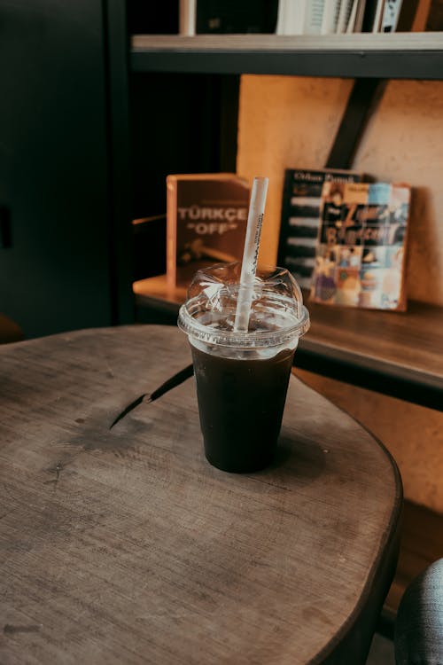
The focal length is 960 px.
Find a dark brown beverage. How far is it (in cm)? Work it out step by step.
Pixel: (241, 407)
Edges: (237, 472), (244, 359)
Apparent span = √((244 - 237)² + (472 - 359)²) = 113 px
Physical span ≈ 8.8 cm
Depth = focal length · physical span / apparent span = 960 · 8.8 / 113 = 74.8 cm
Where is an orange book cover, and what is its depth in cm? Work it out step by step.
Pixel: (204, 222)
Edges: (179, 285), (223, 173)
Apparent span = √((223 - 179)² + (285 - 173)²) = 120 px
Physical span ≈ 17.5 cm
Depth = focal length · physical span / apparent span = 960 · 17.5 / 120 = 140.0 cm
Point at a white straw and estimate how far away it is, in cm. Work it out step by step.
Pixel: (250, 254)
Edges: (239, 332), (260, 177)
Apparent span = √((260 - 239)² + (332 - 177)²) = 156 px
Physical span ≈ 11.7 cm
Depth = focal length · physical span / apparent span = 960 · 11.7 / 156 = 72.0 cm
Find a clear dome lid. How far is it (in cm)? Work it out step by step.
Pixel: (265, 308)
Edges: (182, 305), (307, 311)
Apparent span = √((307 - 182)² + (311 - 305)²) = 125 px
Physical span ≈ 10.1 cm
Depth = focal length · physical span / apparent span = 960 · 10.1 / 125 = 77.6 cm
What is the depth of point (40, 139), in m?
1.425
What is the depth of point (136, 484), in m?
0.743
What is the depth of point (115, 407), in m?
0.856
